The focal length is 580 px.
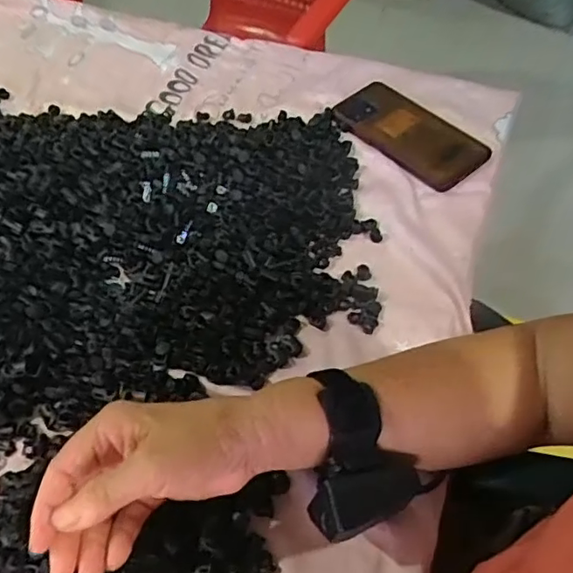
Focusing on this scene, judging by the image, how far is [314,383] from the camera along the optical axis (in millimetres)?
368

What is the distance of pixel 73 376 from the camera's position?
445 mm

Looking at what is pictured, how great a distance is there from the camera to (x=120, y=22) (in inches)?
30.46

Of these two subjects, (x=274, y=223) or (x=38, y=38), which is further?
(x=38, y=38)

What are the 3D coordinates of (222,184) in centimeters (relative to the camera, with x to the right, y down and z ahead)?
(-5.9, -9.4, 53.4)

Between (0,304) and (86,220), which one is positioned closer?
(0,304)

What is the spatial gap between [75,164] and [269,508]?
360 millimetres

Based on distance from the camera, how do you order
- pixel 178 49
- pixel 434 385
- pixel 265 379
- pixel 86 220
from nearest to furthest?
pixel 434 385
pixel 265 379
pixel 86 220
pixel 178 49

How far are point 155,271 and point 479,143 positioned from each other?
0.34m

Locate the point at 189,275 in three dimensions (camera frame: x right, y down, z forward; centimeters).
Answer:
(-8.4, -0.9, 49.7)

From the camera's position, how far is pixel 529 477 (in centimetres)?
42.8

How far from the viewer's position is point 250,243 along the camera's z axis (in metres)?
0.50

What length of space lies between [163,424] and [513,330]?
0.811ft

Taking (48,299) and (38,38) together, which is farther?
(38,38)

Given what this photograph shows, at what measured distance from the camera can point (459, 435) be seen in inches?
15.04

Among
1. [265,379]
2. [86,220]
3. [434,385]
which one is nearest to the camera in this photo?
[434,385]

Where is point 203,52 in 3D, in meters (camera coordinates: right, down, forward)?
(-0.103, -0.292, 0.720)

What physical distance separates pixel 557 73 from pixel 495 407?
114.4 centimetres

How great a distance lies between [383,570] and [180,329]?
0.774 ft

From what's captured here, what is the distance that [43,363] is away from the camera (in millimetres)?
450

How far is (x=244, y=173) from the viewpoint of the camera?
53.2cm

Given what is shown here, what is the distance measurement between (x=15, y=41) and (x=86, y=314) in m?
0.50

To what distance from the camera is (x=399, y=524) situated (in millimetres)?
385
